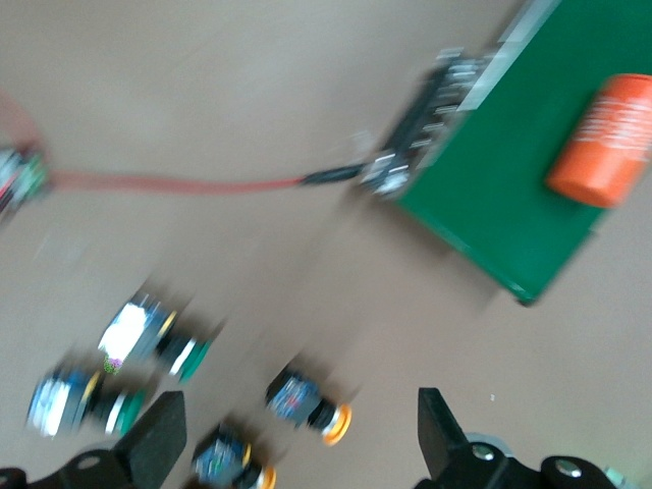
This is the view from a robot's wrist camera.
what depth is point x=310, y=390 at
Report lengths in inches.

14.1

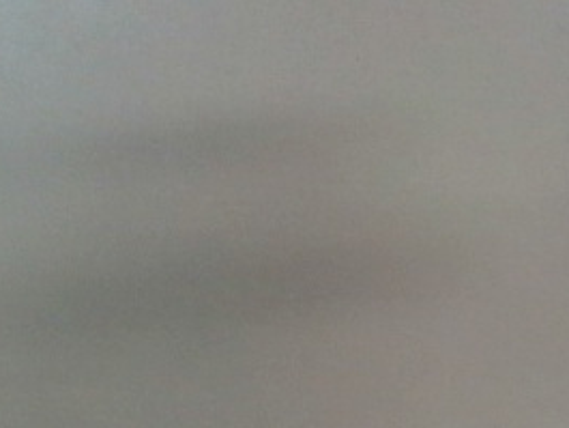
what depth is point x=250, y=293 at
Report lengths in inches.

22.3

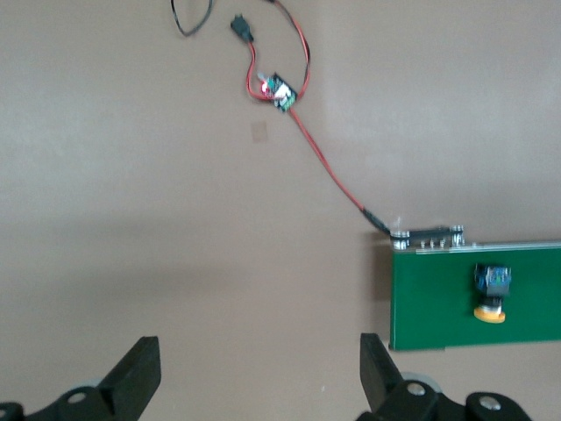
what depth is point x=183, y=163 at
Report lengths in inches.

20.2

